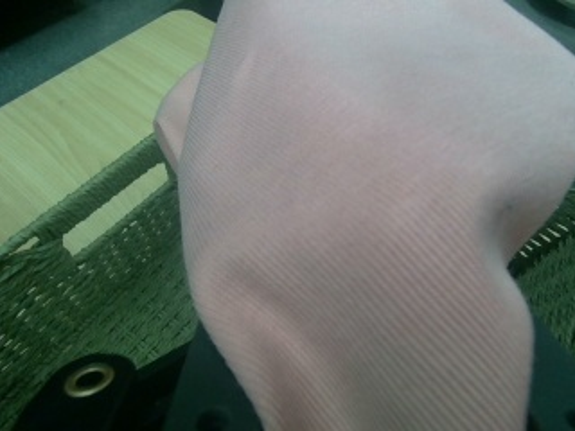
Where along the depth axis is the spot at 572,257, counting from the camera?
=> 23.9 centimetres
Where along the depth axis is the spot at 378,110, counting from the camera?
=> 6.4 centimetres
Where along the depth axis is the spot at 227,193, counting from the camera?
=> 7.0 centimetres
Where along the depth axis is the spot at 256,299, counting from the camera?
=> 6.4 centimetres
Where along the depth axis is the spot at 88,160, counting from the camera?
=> 37.6 centimetres
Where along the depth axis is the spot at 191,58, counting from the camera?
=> 45.5 centimetres
